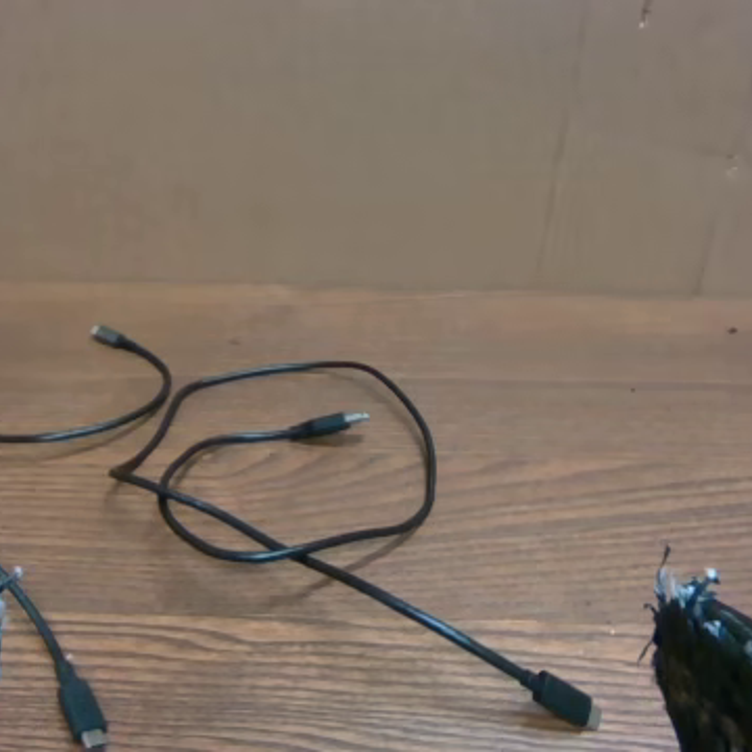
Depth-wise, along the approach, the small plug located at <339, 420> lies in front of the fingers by 29.3 centimeters.
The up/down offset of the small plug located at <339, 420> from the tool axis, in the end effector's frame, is 13.6 centimeters down.
